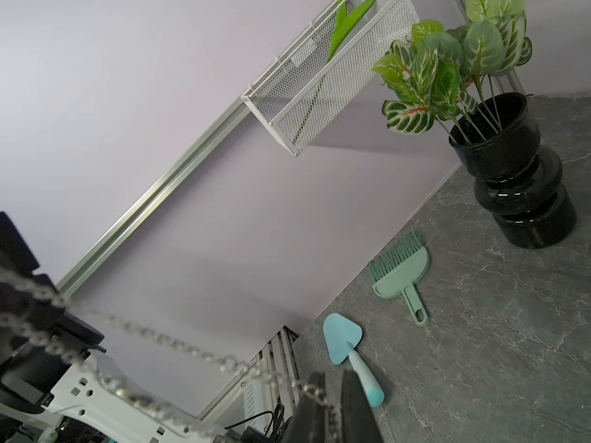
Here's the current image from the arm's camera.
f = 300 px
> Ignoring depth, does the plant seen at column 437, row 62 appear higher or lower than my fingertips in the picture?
higher
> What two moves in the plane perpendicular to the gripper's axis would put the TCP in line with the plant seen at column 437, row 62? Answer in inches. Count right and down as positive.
[+4.3, -3.2]
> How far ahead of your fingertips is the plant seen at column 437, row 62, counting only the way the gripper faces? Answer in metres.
0.287
